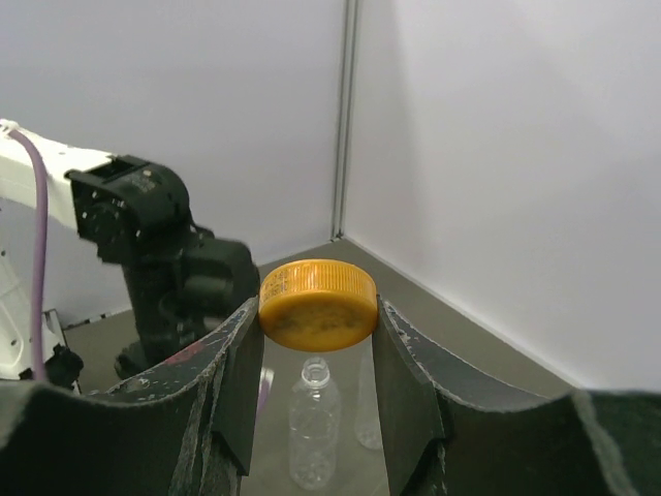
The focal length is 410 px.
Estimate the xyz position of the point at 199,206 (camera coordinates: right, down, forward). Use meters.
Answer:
(-0.297, -0.103, 0.922)

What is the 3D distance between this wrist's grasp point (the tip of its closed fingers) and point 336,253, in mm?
939

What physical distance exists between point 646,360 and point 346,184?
2.524ft

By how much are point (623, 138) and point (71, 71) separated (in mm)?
887

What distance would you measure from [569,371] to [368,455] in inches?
17.06

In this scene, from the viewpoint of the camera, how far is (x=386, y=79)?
923 millimetres

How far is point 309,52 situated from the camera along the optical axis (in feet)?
3.022

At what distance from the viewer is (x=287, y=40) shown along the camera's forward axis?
0.879 meters

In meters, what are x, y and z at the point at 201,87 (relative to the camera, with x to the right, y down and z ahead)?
(-0.259, -0.331, 0.812)

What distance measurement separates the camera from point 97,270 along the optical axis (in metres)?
0.847

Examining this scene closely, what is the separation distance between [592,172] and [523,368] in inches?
14.61

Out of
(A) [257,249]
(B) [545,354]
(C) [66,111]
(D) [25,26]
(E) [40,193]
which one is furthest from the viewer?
(A) [257,249]

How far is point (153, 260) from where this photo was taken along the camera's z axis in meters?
0.333

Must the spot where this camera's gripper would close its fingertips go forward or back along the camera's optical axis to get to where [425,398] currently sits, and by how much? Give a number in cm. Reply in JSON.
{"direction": "back", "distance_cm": 8.4}

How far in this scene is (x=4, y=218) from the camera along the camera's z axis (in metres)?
0.707

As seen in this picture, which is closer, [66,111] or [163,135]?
[66,111]

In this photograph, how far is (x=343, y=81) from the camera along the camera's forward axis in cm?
99.7

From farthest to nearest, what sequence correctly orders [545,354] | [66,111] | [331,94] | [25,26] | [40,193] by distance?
[331,94], [545,354], [66,111], [25,26], [40,193]

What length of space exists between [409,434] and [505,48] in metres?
0.783

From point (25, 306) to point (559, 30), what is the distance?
2.767 feet

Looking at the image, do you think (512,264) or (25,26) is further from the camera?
(512,264)

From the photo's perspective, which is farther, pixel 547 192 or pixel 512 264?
pixel 512 264

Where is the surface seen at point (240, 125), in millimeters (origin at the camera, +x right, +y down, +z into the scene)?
(-201, -280, 898)

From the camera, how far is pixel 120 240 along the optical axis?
0.318m

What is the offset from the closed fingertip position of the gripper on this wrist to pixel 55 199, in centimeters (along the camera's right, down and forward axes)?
(-22.3, -6.3, 18.0)

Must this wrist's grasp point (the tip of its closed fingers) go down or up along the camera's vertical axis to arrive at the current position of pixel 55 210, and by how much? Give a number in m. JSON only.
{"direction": "up", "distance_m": 0.055}

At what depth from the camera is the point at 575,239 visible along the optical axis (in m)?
0.689
